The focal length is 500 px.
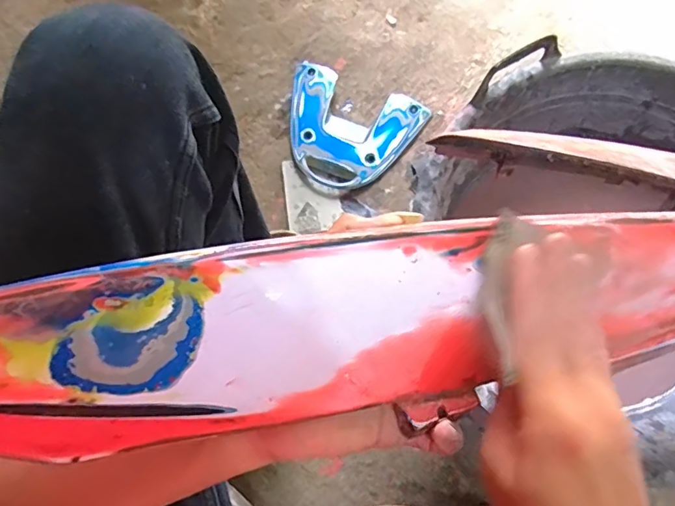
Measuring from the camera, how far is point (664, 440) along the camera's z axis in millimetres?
522

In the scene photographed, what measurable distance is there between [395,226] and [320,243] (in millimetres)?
41

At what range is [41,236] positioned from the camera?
27.6cm

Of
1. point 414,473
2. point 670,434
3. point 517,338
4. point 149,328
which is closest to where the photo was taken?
point 149,328

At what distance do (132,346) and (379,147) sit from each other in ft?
1.912

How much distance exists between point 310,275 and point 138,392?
0.091 m

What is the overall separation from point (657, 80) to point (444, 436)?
1.829ft

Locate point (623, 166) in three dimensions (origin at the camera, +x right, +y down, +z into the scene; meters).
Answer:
(0.203, -0.062, 0.357)

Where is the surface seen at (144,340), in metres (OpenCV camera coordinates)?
(-0.084, 0.038, 0.218)

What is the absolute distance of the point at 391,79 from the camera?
0.798 m

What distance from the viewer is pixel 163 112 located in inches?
11.12

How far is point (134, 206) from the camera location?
28.1 cm

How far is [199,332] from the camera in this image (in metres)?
0.223

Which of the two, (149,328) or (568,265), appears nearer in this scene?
(149,328)

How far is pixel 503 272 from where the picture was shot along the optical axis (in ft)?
0.855

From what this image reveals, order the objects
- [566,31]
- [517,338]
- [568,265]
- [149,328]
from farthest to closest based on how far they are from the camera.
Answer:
1. [566,31]
2. [568,265]
3. [517,338]
4. [149,328]

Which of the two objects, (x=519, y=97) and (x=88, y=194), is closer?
(x=88, y=194)

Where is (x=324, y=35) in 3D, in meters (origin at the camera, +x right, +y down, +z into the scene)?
(-0.021, -0.356, 0.824)

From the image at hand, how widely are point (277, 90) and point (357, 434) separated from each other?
0.641m

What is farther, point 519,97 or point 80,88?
point 519,97

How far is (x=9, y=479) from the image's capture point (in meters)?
0.271

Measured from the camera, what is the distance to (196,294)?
224 millimetres

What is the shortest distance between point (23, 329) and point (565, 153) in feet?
1.110
